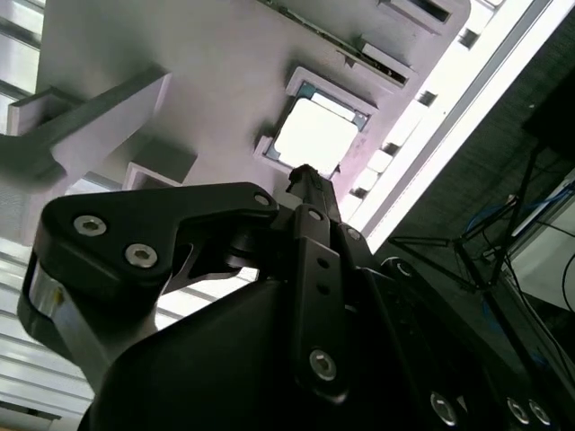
<question>Check the photo: how much farther is the spot at x=381, y=311 than the spot at x=417, y=391? Roughly is fine.</question>
<answer>20 millimetres.</answer>
<question>Check the photo: how much farther is the spot at x=470, y=317 than the spot at x=181, y=108? Roughly is fine.</question>
<answer>1287 millimetres.</answer>
<question>Check the photo: how much farther is the spot at x=127, y=27 than the spot at x=114, y=282? Roughly is fine.</question>
<answer>138 millimetres.</answer>
<question>How far away does the spot at x=483, y=59 sit from the point where this was shot? Roughly is fine.</question>
<answer>216 millimetres.</answer>
<question>Straight-line distance, the spot at x=470, y=317 to the spot at x=127, y=27? Roughly is fine.</question>
<answer>1677 millimetres.</answer>
<question>Find the real distance, not the image one, between the spot at x=114, y=282 and the spot at x=483, y=59. Roughly is fine.</question>
<answer>239 millimetres.</answer>
